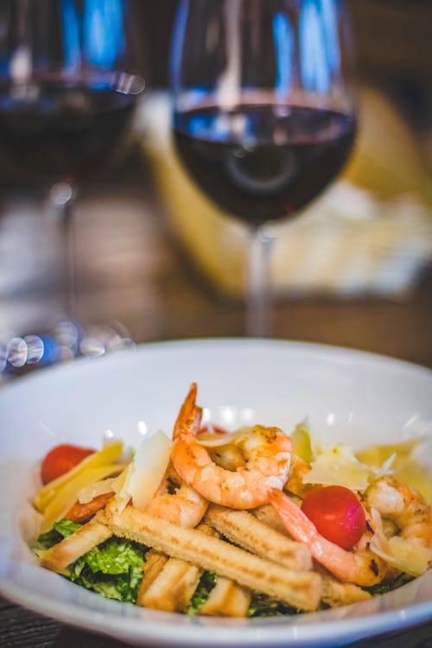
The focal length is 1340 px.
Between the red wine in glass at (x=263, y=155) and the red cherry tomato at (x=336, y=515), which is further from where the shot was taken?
The red wine in glass
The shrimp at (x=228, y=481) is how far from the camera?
About 517 mm
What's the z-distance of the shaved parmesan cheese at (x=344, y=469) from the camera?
About 544 mm
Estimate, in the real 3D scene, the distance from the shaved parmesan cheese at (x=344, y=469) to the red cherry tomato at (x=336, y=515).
About 36 mm
